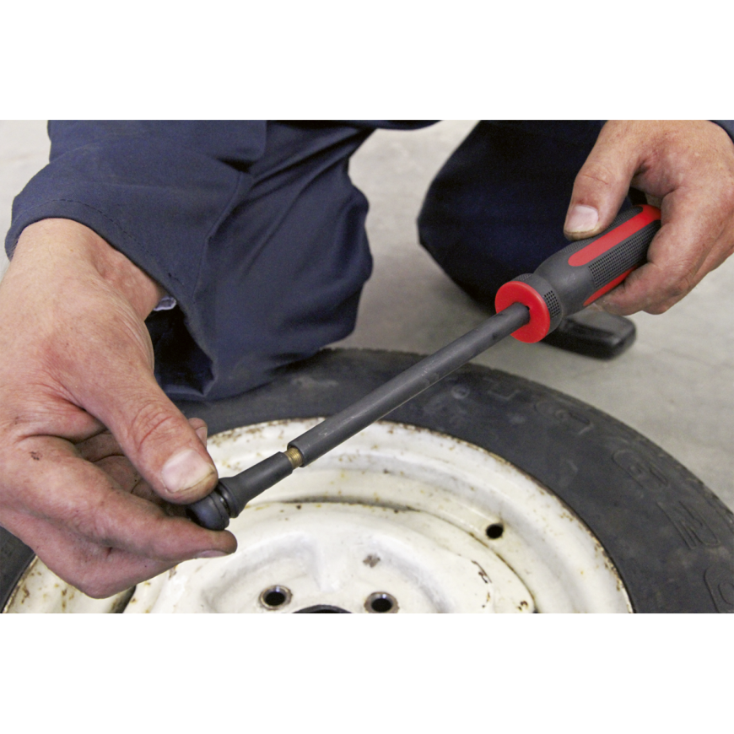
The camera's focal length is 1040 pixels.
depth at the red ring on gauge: 52 centimetres
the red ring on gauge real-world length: 3 centimetres
